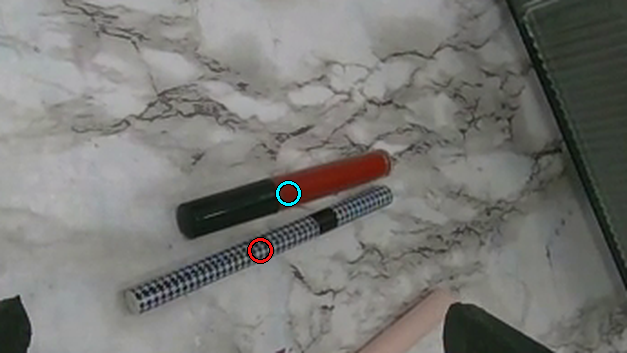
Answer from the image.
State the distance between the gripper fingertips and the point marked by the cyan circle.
The fingertips are 5.1 inches from the point marked by the cyan circle.
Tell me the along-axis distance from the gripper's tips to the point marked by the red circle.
About 3.4 inches, forward only.
